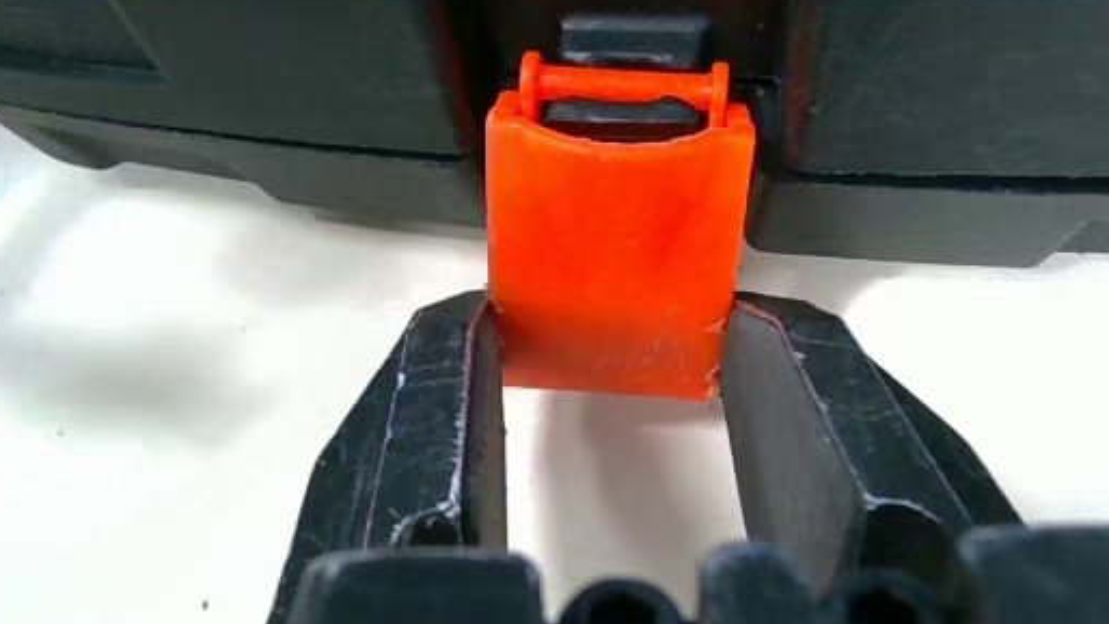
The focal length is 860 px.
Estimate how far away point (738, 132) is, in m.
0.09
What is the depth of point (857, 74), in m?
0.08
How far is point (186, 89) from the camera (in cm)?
10.4
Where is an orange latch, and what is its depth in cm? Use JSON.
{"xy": [615, 236], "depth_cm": 9.6}
